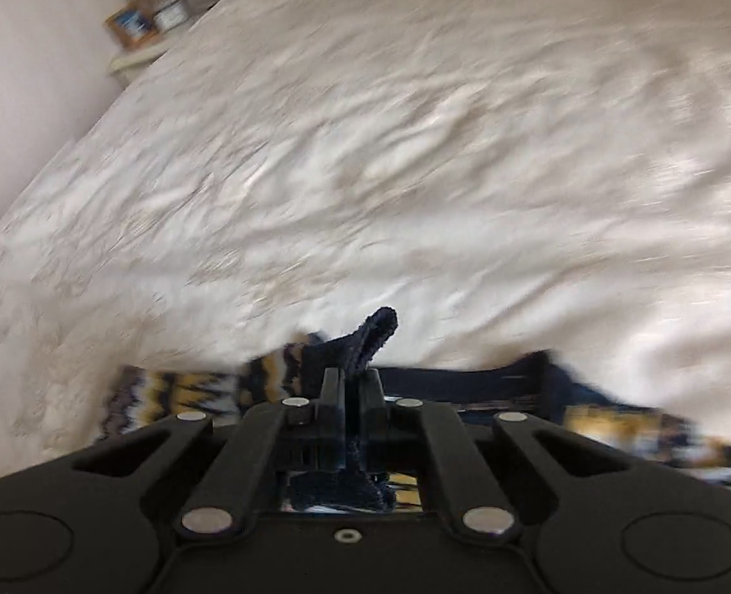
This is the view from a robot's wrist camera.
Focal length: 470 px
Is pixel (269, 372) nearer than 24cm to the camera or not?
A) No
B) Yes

A

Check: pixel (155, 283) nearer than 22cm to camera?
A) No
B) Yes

A

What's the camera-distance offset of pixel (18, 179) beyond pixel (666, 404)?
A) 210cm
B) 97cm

B

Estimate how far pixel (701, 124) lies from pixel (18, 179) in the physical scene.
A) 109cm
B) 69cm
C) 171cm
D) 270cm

C

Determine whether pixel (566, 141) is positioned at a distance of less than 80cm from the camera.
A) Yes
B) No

A

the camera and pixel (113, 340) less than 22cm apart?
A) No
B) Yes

A

